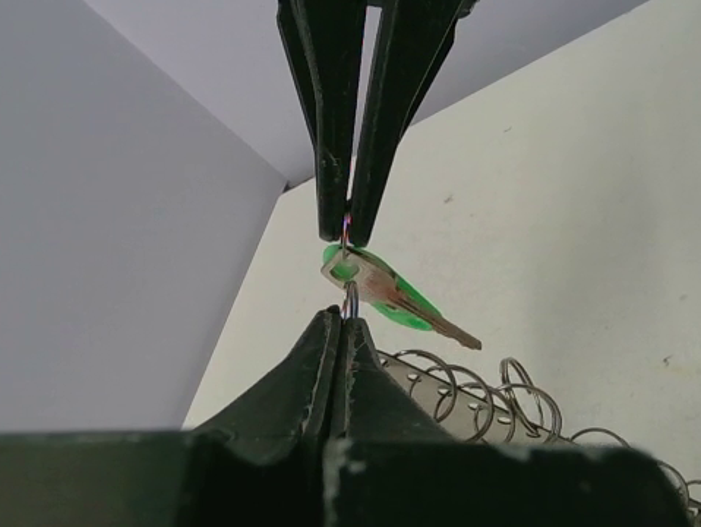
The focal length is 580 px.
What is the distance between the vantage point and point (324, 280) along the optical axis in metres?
0.713

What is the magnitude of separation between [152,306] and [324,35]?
0.706m

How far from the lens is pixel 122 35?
0.848 meters

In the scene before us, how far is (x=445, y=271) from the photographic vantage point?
0.561m

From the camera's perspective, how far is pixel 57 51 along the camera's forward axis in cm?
76.7

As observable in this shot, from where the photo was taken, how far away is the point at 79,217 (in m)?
0.733

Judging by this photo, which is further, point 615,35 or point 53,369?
point 53,369

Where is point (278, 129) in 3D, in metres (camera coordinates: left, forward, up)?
(0.115, 0.930, 0.216)

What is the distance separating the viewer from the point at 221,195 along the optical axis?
2.975 feet

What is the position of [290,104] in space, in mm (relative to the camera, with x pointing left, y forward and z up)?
(92, 885, 244)

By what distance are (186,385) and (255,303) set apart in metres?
0.143

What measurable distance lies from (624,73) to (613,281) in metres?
0.243

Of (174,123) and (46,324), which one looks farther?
(174,123)

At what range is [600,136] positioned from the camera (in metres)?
0.518

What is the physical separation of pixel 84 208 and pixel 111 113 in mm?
152

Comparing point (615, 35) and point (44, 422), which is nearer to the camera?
point (615, 35)

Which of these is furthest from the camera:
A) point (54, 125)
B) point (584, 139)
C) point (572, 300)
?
point (54, 125)

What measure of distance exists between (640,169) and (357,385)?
1.471 feet

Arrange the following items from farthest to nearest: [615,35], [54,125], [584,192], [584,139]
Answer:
[54,125] > [615,35] > [584,139] > [584,192]

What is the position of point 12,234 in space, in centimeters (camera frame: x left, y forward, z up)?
(39.2, 67.0, 3.3)

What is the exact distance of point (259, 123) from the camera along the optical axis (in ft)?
3.056

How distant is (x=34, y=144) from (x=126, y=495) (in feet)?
2.615

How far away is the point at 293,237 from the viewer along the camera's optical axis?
843 millimetres
